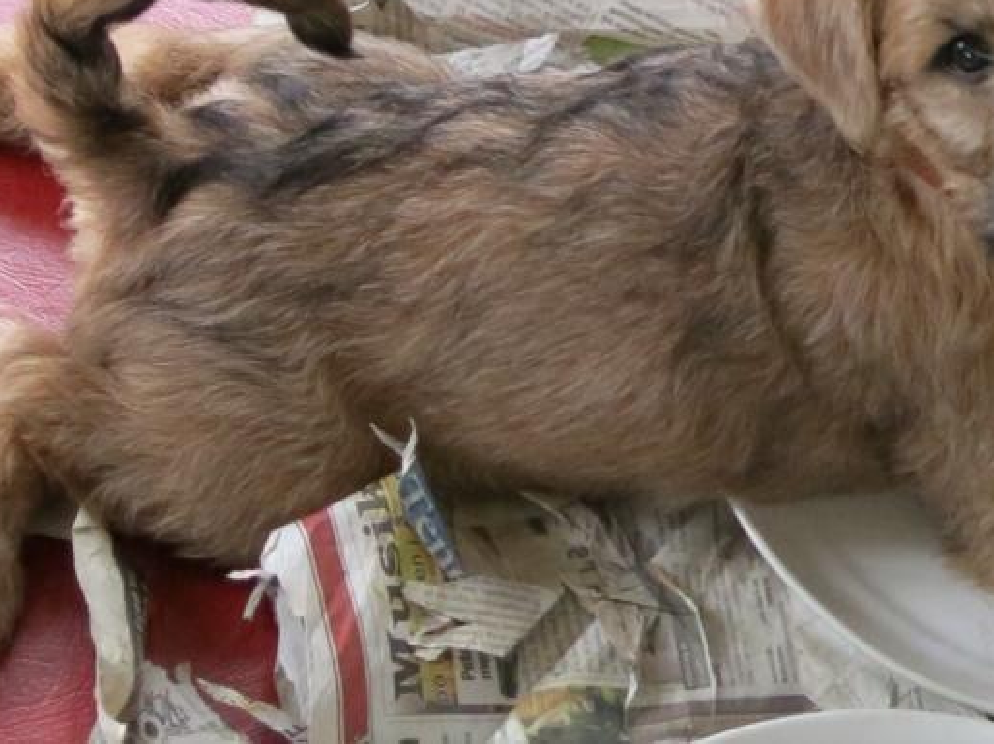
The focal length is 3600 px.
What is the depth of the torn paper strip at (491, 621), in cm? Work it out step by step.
Edges: (401, 593), (563, 593)
Real size: about 5.3 cm
Apparent size = 563 - 401 = 162 px
Depth = focal length * real size / apparent size = 3600 * 5.3 / 162 = 117.8 cm
